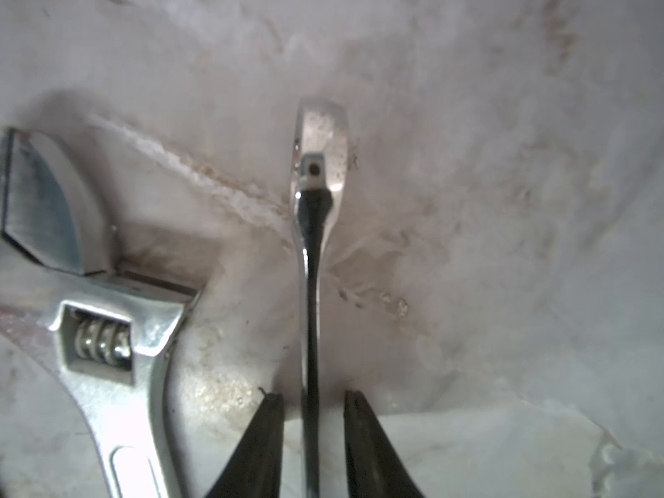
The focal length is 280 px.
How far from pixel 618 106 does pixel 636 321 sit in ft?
0.21

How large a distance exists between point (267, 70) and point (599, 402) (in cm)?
14.9

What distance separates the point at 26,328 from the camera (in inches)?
2.91

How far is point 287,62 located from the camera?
0.08m

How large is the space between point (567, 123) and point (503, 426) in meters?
0.10

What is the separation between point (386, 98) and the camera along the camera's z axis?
0.261 ft

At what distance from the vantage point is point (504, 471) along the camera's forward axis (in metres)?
0.11

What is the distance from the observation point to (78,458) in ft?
0.32

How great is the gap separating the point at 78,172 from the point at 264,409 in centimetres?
8.2

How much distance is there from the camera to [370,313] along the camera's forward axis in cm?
9.2

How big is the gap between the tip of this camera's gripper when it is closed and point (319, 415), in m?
0.005

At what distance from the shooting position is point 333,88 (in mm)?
78

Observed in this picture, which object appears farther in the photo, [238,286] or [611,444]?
[611,444]

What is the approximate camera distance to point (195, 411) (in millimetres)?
95

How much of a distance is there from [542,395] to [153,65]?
157 mm

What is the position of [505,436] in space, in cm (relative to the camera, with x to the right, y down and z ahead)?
(6.2, 6.2, 10.4)

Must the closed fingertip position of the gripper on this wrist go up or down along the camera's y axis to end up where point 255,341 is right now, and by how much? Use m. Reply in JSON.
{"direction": "up", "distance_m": 0.022}

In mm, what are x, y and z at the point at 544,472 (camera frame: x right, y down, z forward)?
(78, 77, 108)

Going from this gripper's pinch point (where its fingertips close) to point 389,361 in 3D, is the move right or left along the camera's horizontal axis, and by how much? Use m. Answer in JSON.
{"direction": "right", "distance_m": 0.024}

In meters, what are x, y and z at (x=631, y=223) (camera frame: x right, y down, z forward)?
(0.092, -0.007, 0.092)

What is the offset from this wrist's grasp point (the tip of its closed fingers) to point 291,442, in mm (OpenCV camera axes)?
(-9, 14, 4)

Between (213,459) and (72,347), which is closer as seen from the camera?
(72,347)

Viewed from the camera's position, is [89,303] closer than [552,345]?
Yes

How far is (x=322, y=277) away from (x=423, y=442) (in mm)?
68

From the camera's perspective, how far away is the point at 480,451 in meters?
0.10
